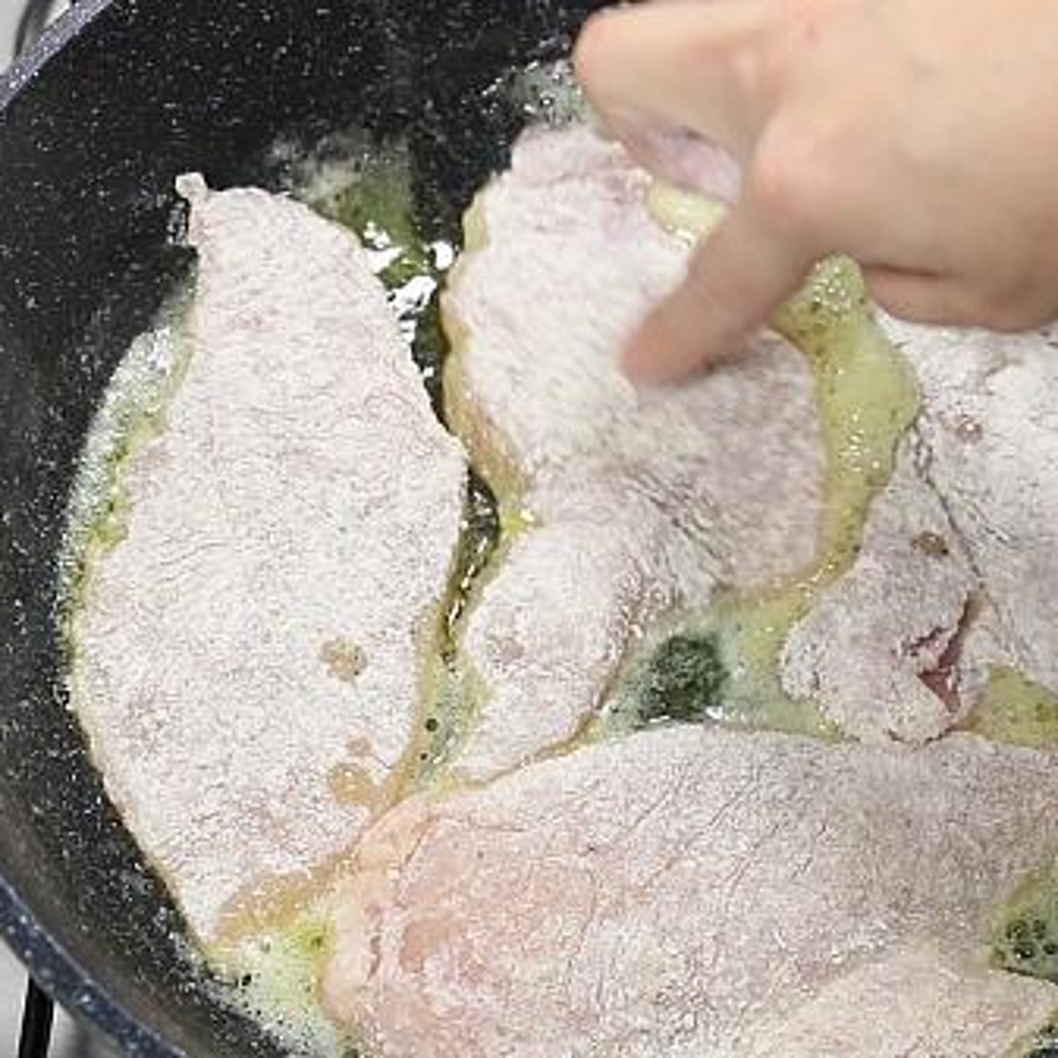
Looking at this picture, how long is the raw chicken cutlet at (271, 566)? 14.5cm
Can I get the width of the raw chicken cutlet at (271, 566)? 7.0cm
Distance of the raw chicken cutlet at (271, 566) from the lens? 61.3cm
